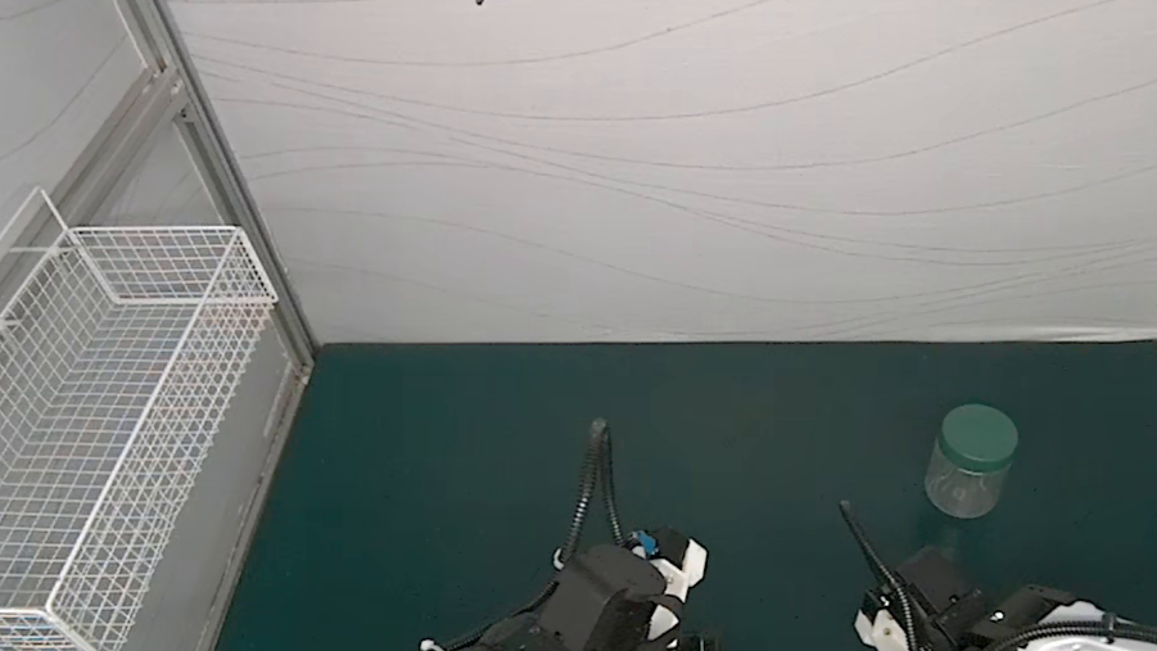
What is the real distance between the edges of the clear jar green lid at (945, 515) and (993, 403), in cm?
14.7
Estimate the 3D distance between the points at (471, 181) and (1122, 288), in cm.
81.8
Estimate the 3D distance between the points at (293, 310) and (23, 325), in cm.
48.1
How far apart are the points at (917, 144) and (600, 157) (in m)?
0.357
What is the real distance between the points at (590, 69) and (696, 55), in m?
0.111
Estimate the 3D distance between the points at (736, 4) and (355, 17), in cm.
37.8
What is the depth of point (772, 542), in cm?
75.0
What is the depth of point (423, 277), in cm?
118.3
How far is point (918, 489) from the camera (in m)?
1.089
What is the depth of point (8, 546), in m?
0.669
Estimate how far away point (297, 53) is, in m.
0.947
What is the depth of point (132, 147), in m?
0.861
